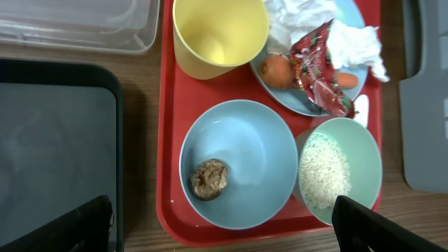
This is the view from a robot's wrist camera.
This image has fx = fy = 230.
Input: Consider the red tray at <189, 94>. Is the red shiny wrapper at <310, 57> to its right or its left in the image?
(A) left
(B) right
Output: B
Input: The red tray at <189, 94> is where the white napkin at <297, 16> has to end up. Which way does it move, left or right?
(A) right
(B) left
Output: B
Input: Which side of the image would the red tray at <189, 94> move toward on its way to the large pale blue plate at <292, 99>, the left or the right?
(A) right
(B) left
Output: A
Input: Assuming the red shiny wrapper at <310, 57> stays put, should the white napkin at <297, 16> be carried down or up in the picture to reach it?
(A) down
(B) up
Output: A
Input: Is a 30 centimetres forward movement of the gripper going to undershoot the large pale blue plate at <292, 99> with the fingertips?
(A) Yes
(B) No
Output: B
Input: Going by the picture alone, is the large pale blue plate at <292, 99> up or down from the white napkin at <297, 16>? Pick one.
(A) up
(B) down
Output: B
